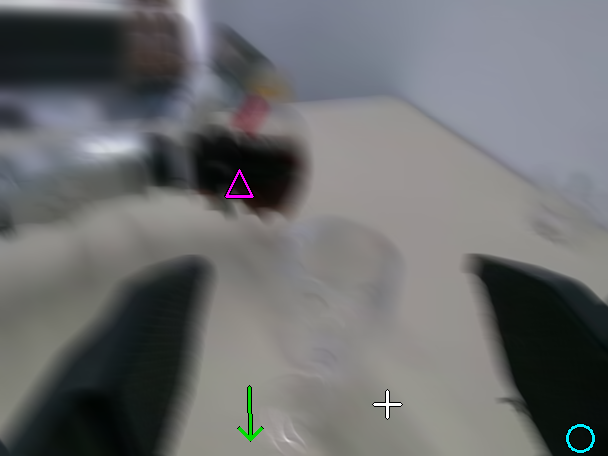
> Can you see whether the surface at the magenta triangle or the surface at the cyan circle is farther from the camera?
I'd go with the surface at the magenta triangle.
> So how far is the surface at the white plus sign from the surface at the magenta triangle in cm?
roughly 23.7 cm
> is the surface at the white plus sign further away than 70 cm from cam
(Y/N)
N
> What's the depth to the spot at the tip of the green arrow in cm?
The spot at the tip of the green arrow sits about 29.9 cm away.
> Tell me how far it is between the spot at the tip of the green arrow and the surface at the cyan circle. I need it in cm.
~27.9 cm
